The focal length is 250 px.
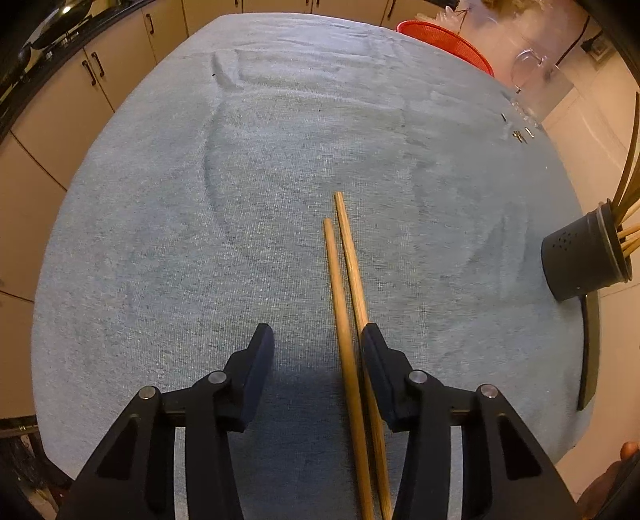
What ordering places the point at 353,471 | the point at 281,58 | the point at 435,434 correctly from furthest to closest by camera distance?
the point at 281,58, the point at 353,471, the point at 435,434

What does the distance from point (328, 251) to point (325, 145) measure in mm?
85

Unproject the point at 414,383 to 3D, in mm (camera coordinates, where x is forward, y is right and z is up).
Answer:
(73, 33, -40)

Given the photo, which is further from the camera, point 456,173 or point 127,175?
point 456,173

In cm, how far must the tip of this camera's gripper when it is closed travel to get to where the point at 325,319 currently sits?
0.8

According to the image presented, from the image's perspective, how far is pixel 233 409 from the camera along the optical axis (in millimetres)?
65

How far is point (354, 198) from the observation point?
0.157 meters

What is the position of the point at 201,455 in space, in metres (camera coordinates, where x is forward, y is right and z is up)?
(0.044, -0.030, -0.048)

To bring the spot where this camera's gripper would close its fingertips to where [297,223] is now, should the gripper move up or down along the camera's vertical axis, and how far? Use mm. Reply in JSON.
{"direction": "up", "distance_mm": 61}

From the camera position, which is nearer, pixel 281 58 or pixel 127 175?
pixel 127 175

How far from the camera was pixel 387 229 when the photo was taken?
154 mm

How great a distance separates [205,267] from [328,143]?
0.124 m

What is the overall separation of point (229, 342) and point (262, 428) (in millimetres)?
51

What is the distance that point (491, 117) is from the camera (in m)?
0.234

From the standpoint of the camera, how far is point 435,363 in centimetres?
13.3

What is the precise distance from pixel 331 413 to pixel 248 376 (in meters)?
0.066

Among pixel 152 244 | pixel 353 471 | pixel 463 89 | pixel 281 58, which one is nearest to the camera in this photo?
pixel 353 471

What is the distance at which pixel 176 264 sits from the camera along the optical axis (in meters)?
0.129

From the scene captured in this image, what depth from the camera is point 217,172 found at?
150 mm

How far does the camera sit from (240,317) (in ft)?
0.416

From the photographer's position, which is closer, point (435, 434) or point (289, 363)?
point (435, 434)

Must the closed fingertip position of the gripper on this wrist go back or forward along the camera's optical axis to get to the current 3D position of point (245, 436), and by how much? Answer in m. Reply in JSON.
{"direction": "back", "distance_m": 0.023}

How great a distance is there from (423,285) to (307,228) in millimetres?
81

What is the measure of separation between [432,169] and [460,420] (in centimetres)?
18.3

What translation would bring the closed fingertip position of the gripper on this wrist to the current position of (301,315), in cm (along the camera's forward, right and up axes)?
(0.1, -0.9, 0.8)

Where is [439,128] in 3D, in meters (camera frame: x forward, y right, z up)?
(0.198, 0.124, 0.140)

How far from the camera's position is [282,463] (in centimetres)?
10.5
